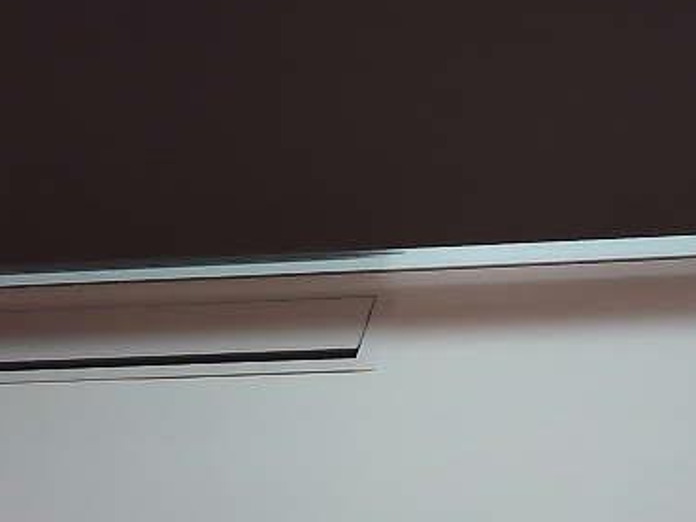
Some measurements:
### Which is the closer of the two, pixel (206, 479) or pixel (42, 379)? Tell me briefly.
For pixel (206, 479) versus pixel (42, 379), closer to the camera is pixel (206, 479).

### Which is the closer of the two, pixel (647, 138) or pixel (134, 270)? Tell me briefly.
For pixel (647, 138) versus pixel (134, 270), closer to the camera is pixel (647, 138).

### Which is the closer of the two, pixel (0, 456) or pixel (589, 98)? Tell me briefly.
For pixel (0, 456) versus pixel (589, 98), closer to the camera is pixel (0, 456).

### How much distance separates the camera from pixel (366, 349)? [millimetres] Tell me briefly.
Measured from the camera, pixel (366, 349) is 538 mm away.

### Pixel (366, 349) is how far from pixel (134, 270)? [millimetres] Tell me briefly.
Going straight from pixel (134, 270) to pixel (366, 349) covers 237 mm.

